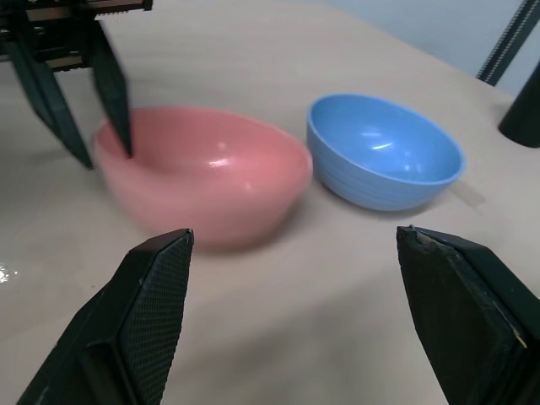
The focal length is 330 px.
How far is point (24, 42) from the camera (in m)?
0.160
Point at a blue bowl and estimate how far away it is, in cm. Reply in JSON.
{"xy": [381, 155], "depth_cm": 31.8}
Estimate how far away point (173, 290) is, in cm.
8.2
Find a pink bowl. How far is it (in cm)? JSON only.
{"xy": [218, 173], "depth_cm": 25.5}
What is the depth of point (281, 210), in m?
0.210
